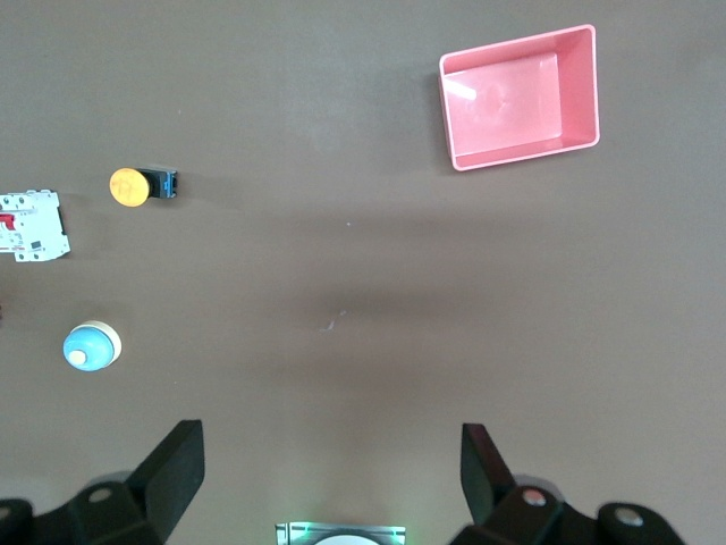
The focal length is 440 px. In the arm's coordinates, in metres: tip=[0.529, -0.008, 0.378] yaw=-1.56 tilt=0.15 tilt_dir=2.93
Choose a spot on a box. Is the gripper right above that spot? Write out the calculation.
Box: pixel (522, 95)
Spot straight below the gripper: (364, 240)
Error right in the image: about 0.177 m
Error up in the image: about 0.162 m
Image right, in the arm's axes = (cos(yaw), sin(yaw)) = (cos(-1.56), sin(-1.56)) = (0.011, -1.000)
Image up, in the arm's axes = (-sin(yaw), cos(yaw)) = (1.000, 0.011)
Move = error right * image right + error up * image up = 0.177 * (0.011, -1.000) + 0.162 * (1.000, 0.011) = (0.164, -0.175) m
Goal = tip + move = (0.529, -0.008) + (0.164, -0.175) = (0.693, -0.183) m
Length of the move = sqrt(0.164^2 + (-0.175)^2) = 0.240 m
Lined up (within 0.02 m)? 0.240 >= 0.02, so no
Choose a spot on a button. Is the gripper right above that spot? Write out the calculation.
Button: pixel (134, 187)
Spot straight below the gripper: (364, 240)
Error right in the image: about -0.232 m
Error up in the image: about 0.072 m
Image right, in the arm's axes = (cos(yaw), sin(yaw)) = (cos(-1.56), sin(-1.56)) = (0.011, -1.000)
Image up, in the arm's axes = (-sin(yaw), cos(yaw)) = (1.000, 0.011)
Move = error right * image right + error up * image up = -0.232 * (0.011, -1.000) + 0.072 * (1.000, 0.011) = (0.069, 0.233) m
Goal = tip + move = (0.529, -0.008) + (0.069, 0.233) = (0.598, 0.225) m
Length of the move = sqrt(0.069^2 + 0.233^2) = 0.243 m
Lined up (within 0.02 m)? 0.243 >= 0.02, so no
